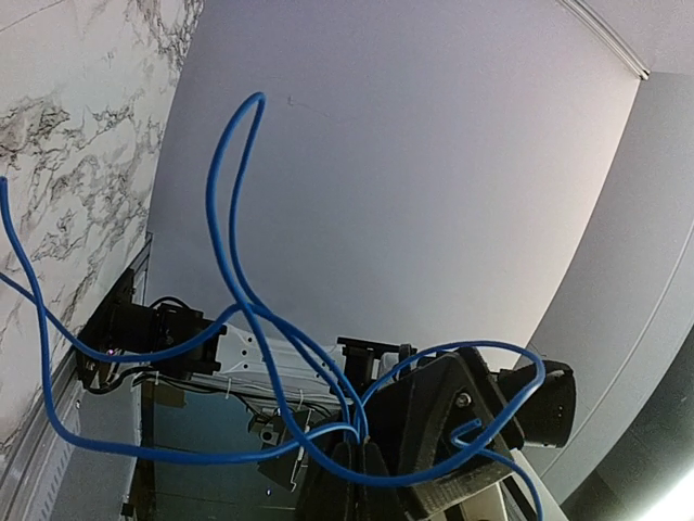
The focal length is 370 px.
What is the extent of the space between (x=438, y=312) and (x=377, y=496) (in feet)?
2.455

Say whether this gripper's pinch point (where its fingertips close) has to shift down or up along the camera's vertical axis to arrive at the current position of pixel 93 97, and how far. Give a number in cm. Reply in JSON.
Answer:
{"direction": "up", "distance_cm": 18.5}

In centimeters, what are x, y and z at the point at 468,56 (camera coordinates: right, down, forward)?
(21.1, -38.5, 57.2)

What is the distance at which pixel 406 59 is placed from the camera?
21.75 inches

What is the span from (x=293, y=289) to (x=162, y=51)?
0.467 metres

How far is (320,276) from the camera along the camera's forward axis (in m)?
0.684

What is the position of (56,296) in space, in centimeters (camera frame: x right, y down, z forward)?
(-24.5, 2.4, 23.3)

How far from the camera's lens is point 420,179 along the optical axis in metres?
0.651

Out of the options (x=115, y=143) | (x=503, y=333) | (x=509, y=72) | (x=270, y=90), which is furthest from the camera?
(x=503, y=333)

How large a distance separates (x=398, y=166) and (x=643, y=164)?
87.4cm

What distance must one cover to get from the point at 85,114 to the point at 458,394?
0.308 m

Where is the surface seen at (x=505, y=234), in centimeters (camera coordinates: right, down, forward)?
(33.1, -7.1, 75.0)

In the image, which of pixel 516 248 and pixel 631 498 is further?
pixel 631 498

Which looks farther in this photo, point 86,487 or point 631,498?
point 631,498

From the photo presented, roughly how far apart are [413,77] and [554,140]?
0.357m

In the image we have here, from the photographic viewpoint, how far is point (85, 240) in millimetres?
275

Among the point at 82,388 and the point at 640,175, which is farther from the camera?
the point at 640,175

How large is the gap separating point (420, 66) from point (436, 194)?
0.240m

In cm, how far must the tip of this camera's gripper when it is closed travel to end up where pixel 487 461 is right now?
7.0

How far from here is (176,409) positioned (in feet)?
8.295

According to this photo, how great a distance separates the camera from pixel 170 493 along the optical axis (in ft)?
8.413

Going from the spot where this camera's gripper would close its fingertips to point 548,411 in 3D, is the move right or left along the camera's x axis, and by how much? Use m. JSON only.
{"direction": "right", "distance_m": 0.130}

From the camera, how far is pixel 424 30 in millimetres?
537

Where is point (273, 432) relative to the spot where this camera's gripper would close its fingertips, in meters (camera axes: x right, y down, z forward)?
(-0.203, 0.362, 0.753)

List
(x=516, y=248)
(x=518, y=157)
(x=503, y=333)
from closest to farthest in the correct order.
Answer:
(x=518, y=157) < (x=516, y=248) < (x=503, y=333)

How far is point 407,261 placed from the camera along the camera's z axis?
2.347 feet

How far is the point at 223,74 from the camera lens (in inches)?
19.50
